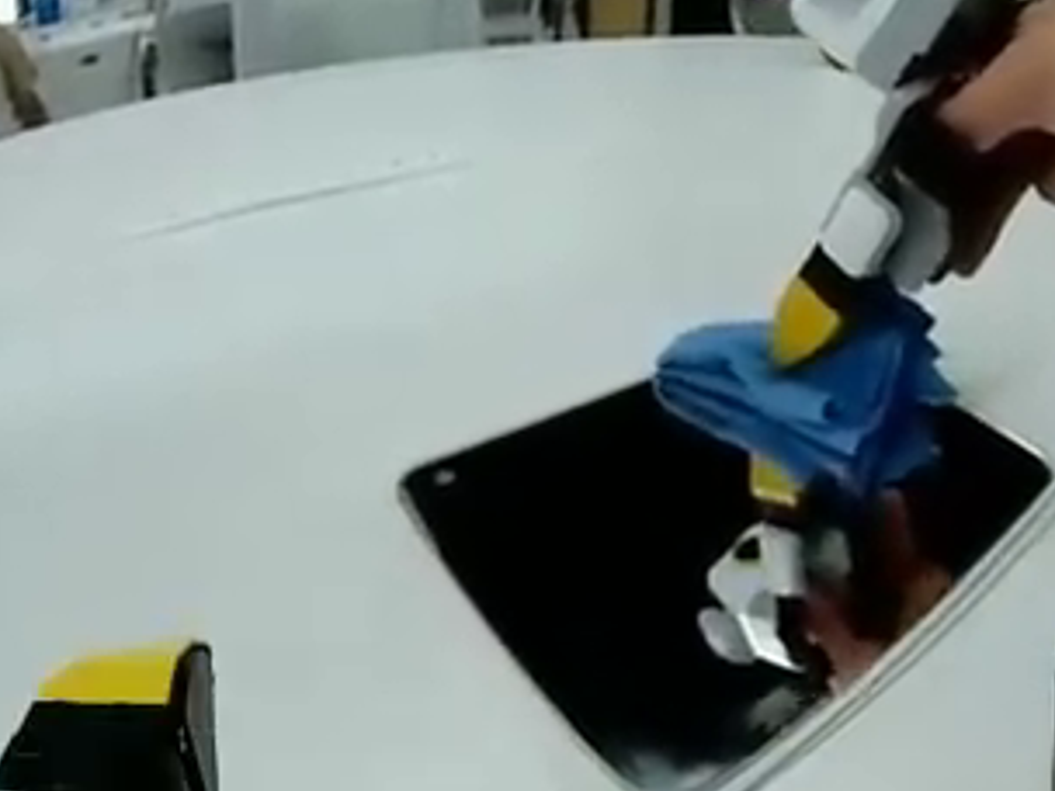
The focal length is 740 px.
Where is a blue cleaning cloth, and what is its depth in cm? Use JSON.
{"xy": [845, 418], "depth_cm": 27.7}
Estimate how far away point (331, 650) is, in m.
0.214
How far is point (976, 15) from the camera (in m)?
0.212
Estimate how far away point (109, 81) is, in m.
2.044
